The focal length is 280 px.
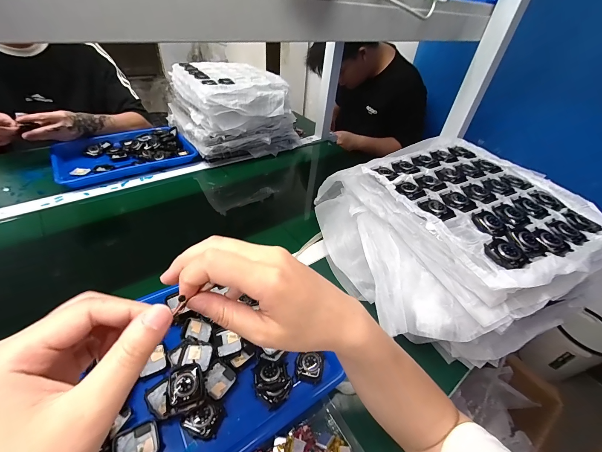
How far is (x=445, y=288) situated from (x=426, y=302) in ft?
0.107

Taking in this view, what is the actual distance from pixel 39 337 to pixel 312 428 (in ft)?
1.024

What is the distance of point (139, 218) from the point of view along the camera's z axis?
115.0 centimetres

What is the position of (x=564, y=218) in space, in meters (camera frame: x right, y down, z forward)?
(0.365, -0.010, 0.386)

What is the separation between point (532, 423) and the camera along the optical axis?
2.495ft

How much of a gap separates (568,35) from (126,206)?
1.371m

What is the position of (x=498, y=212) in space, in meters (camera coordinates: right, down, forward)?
(0.275, -0.018, 0.389)

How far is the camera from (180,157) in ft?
2.467

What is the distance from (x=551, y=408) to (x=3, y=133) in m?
1.526

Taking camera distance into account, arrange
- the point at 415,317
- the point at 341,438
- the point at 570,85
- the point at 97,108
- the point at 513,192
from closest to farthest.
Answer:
1. the point at 341,438
2. the point at 415,317
3. the point at 513,192
4. the point at 570,85
5. the point at 97,108

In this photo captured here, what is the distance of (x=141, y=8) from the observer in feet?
1.419

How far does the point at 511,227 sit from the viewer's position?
14.60 inches

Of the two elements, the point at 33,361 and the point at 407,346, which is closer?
the point at 33,361

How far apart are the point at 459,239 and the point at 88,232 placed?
127.9 centimetres

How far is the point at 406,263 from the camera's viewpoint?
41.5cm

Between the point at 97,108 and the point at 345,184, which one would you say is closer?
the point at 345,184

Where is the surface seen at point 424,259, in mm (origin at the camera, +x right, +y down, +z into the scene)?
(173, 47, 390)

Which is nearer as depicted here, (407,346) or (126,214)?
(407,346)

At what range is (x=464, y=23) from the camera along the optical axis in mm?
520

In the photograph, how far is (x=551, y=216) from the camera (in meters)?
0.391

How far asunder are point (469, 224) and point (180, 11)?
0.550 metres

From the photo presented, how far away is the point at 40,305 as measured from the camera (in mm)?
1157

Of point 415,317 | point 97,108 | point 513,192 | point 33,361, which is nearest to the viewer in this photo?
point 33,361
